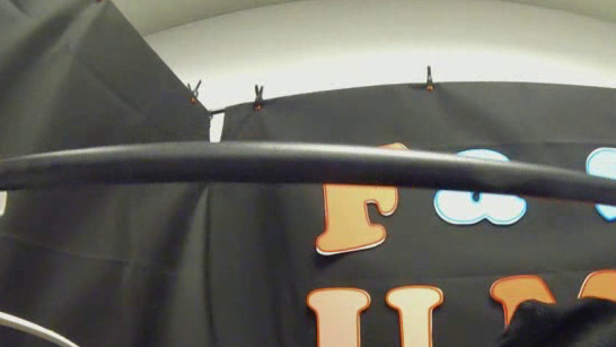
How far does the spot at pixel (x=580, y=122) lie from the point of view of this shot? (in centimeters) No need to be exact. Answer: 81
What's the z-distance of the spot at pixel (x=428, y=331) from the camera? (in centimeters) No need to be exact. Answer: 67
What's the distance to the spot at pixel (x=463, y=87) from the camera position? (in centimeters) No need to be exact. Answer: 107
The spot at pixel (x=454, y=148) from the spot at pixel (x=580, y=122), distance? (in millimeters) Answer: 392
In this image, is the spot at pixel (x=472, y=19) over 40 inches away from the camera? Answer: yes
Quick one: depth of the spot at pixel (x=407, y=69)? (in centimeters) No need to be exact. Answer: 129
